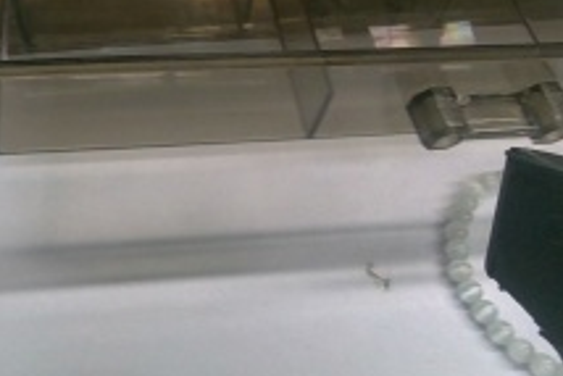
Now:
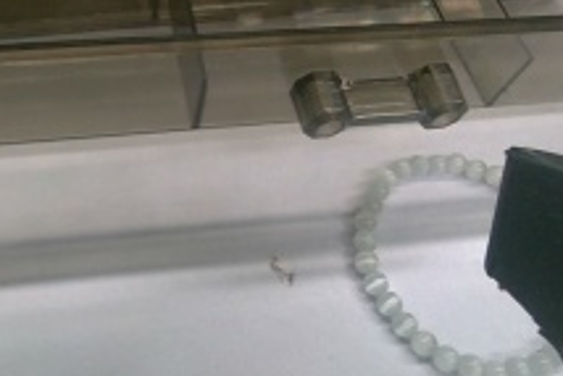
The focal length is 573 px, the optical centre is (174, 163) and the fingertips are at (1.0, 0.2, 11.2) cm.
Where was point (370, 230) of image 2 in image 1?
[462, 239]
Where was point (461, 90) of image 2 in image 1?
out of view
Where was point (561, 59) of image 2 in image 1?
out of view
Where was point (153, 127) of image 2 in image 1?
[271, 135]
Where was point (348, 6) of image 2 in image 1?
[428, 23]
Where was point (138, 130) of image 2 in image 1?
[253, 138]
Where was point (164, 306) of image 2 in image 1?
[267, 307]
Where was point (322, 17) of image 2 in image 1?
[403, 33]
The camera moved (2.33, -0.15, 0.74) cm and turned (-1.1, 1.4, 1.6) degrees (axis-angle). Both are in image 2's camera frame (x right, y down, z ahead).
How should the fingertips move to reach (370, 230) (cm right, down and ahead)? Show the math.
In image 1: (462, 239)
Lens distortion: small
Without the rotation = (462, 239) rotated by (1.1, -1.4, -1.6) degrees = (446, 219)
Shift in x = 446 - 370 = 76 px
Pixels from centre = 446 - 174 = 272 px
Depth = (focal length × move right - pixels from centre × move ahead) / shift = (573 × 2.33 - 272 × 0.74) / 76 = (1335.09 - 201.28) / 76 = 1133.81 / 76 = 14.9 cm
Right of the camera = (x - centre x) × depth / focal length = (370 - 174) × 14.9 / 573 = 5.1 cm
Down from the camera = (y - centre y) × depth / focal length = (230 - 163) × 14.9 / 573 = 1.7 cm
Offset = (right, down, depth) - fingertips = (5.1, 1.7, 14.9) - (1.0, 0.2, 11.2) = (4.1, 1.5, 3.7) cm
Between the fingers? no
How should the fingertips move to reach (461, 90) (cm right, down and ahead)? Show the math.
In image 1: out of view, so can't triangulate
Estimated depth ≈ 11.7 cm
Right of the camera = (x - centre x) × depth / focal length = (461 - 174) × 11.7 / 573 = 5.9 cm
Down from the camera = (y - centre y) × depth / focal length = (90 - 163) × 11.7 / 573 = -1.5 cm
Offset = (right, down, depth) - fingertips = (5.9, -1.5, 11.7) - (1.0, 0.2, 11.2) = (4.9, -1.7, 0.5) cm
Between the fingers? maybe
